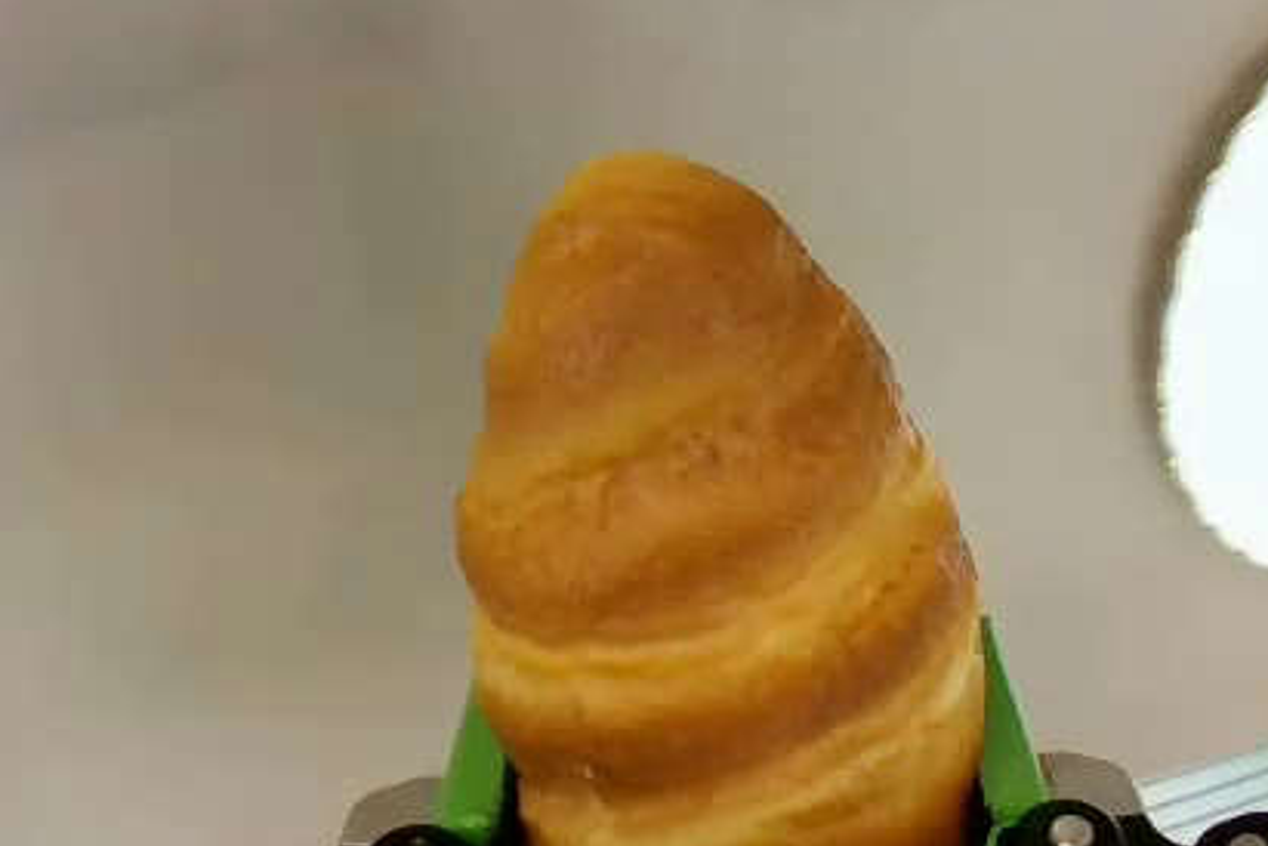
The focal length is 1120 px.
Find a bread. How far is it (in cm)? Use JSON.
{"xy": [714, 554], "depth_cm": 10.2}
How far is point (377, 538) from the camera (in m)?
0.331
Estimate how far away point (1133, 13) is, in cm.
27.4
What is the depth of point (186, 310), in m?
0.289
